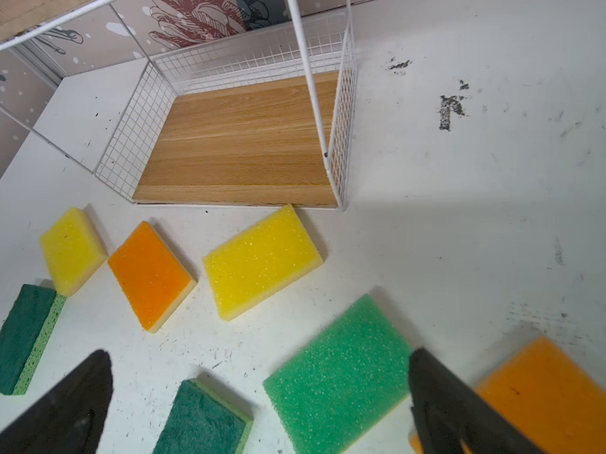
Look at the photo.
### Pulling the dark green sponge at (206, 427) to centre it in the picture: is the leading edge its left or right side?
right

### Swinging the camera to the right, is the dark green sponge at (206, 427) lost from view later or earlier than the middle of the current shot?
earlier

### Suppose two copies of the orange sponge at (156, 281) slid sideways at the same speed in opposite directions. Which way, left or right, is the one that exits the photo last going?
right

